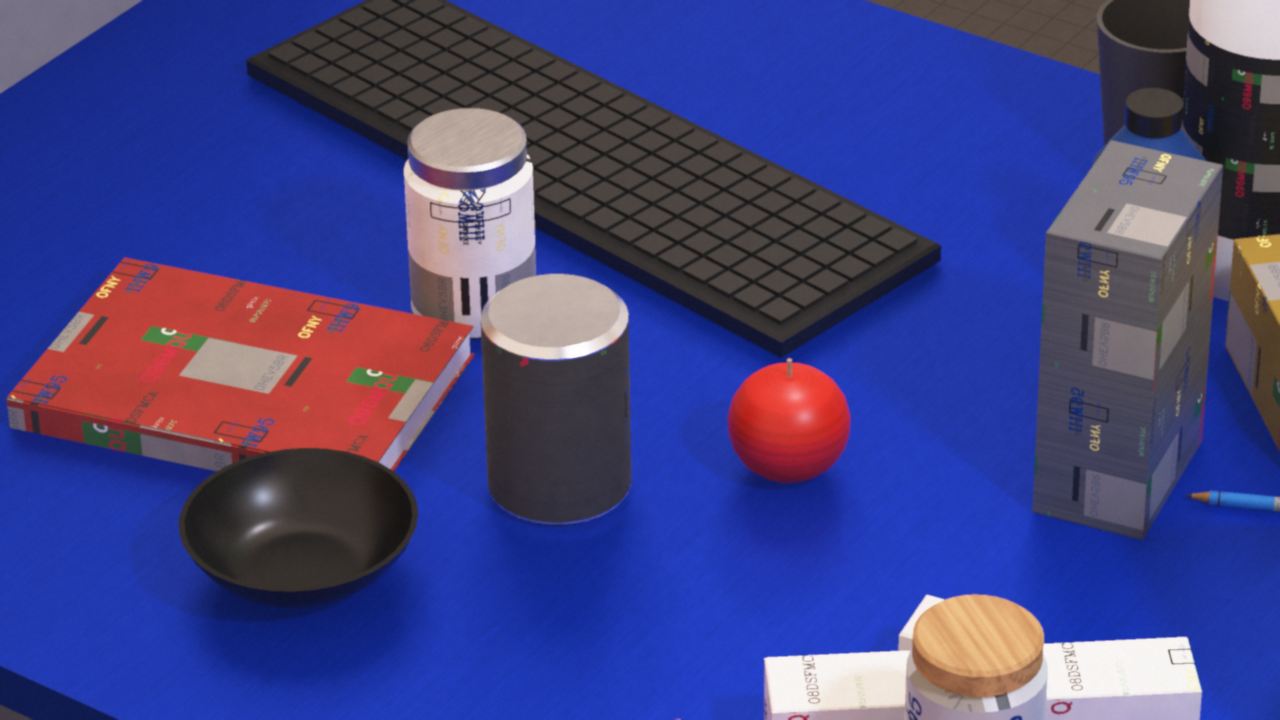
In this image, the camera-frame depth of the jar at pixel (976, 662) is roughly 1.87 meters.
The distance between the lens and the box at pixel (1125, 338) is 2.06 meters.
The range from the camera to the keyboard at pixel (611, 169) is 2.39 meters.
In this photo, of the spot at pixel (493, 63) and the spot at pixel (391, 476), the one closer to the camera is the spot at pixel (391, 476).
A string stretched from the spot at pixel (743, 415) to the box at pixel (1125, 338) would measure 0.21 meters.
